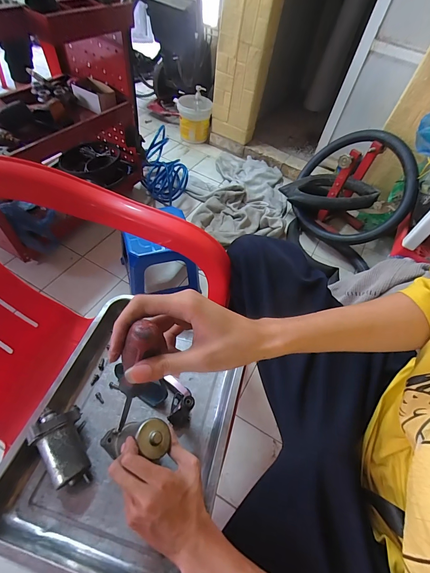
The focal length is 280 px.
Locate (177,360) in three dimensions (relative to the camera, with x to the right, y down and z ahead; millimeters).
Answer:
(-32, 62, 234)

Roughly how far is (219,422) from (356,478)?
201 mm

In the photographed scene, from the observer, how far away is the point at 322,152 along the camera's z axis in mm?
1429

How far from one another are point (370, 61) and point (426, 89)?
29.7 cm

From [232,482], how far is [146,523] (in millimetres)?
553

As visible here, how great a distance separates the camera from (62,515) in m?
0.386

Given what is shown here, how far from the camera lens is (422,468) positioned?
260mm

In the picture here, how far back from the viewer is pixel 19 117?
3.207 feet

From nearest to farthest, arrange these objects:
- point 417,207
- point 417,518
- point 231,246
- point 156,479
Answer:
point 417,518 < point 156,479 < point 231,246 < point 417,207

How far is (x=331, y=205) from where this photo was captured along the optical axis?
126.0 cm

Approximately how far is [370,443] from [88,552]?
393mm

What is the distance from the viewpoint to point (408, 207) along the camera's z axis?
1.153 metres

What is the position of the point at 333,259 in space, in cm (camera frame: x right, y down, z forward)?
(55.7, -12.6, 132.6)

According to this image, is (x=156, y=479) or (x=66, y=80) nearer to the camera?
(x=156, y=479)

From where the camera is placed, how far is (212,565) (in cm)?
29.3

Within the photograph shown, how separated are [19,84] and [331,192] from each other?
1.806 meters

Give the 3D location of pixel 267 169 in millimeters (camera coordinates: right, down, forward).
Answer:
(302, -678, 1629)

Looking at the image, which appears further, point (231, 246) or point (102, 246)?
point (102, 246)

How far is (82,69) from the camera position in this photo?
119.4 cm

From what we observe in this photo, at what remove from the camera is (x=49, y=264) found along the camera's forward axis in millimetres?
1138

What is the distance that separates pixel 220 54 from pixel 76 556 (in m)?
1.946

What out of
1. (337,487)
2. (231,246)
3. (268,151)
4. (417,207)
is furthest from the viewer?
(268,151)

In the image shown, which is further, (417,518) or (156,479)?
(156,479)
